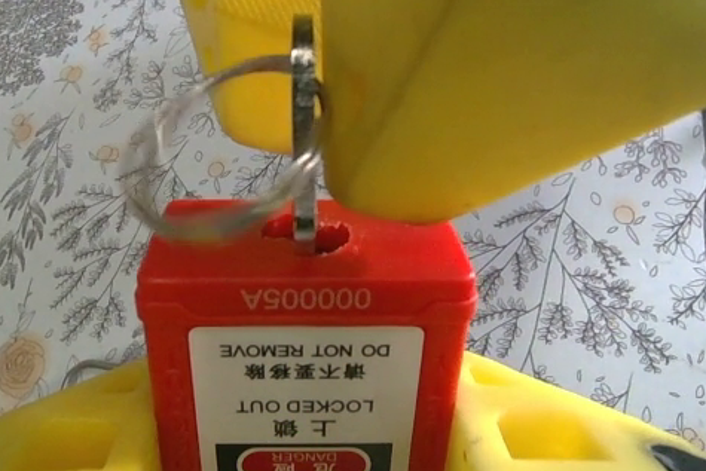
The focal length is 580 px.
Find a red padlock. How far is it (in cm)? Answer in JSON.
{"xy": [306, 369], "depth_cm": 6.7}
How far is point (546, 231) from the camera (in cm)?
26.9
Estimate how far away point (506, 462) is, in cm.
6.2
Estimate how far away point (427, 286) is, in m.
0.06
